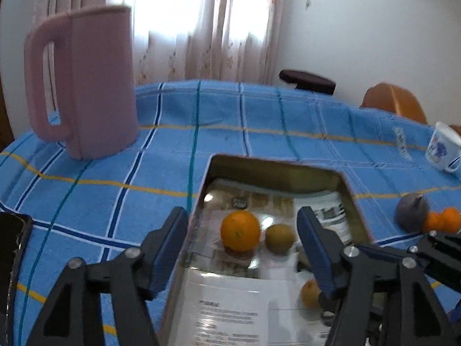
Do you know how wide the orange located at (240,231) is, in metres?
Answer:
0.032m
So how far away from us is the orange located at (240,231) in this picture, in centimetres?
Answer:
15.6cm
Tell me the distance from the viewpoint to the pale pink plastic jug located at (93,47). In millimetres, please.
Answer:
188mm
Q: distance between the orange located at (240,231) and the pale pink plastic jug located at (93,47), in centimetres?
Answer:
27.0cm
